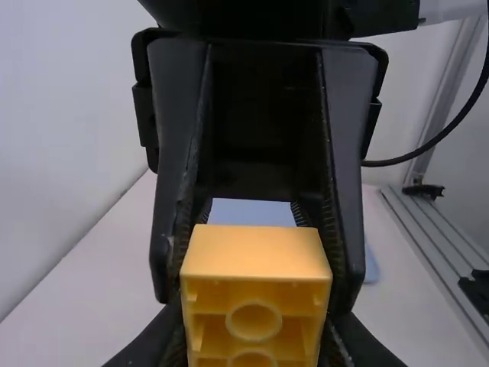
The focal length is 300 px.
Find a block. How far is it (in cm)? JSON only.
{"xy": [255, 251], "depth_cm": 6.9}
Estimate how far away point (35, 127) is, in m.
0.421
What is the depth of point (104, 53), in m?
0.558
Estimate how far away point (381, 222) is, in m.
0.754
